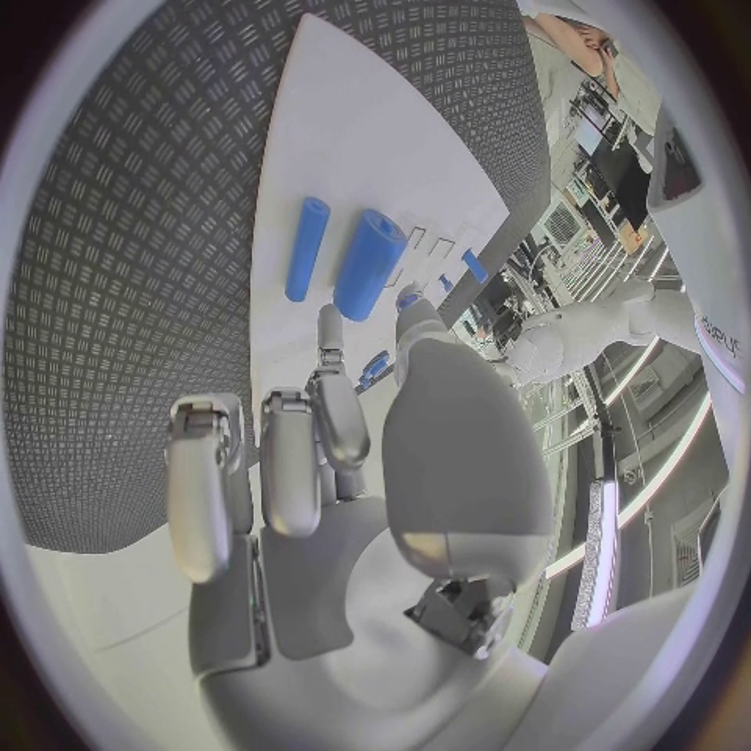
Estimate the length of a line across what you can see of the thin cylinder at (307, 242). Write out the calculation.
Real size ≈ 4.8 cm
Edges: (295, 300), (317, 199)
Size in the image = √((317 - 295)² + (300 - 199)²) = 103 px
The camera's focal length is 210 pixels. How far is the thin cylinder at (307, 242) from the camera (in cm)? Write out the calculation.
Distance from the camera = focal length × real size / size in the image = 210 × 4.8 / 103 = 9.8 cm
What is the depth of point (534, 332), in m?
0.359
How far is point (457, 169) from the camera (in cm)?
13.4
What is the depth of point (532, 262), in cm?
61.5
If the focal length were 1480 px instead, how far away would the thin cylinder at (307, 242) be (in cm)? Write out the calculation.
Distance from the camera = focal length × real size / size in the image = 1480 × 4.8 / 103 = 69.0 cm
